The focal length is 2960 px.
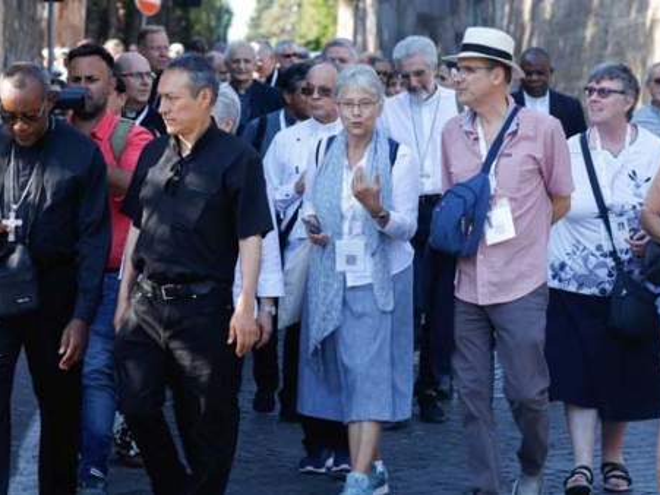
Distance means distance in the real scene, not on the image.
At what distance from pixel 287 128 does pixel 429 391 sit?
1.67 meters

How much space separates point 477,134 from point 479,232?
1.74 feet

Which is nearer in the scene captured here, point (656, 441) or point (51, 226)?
point (51, 226)

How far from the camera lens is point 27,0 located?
3233cm

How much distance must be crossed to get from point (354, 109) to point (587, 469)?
6.38ft

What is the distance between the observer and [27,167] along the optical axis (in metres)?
11.8

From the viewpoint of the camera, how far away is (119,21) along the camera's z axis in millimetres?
52947

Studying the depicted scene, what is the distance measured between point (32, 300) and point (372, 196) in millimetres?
1909

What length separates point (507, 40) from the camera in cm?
1301

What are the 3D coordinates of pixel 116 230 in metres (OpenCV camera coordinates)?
(-0.98, -0.08, 13.57)

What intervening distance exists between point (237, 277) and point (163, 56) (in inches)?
374

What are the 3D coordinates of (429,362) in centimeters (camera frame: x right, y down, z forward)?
(56, 64, 1658)

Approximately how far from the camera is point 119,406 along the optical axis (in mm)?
11642

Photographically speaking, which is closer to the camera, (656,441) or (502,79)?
(502,79)

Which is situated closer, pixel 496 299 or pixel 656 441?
pixel 496 299

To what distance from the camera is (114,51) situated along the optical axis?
26.7m

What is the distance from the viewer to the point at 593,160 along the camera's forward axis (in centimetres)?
1373

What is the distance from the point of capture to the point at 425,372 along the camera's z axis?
16.5 meters

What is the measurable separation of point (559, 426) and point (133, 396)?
5100 mm

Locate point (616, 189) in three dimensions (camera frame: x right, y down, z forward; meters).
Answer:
(1.33, -0.27, 13.67)

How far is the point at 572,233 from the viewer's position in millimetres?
13732
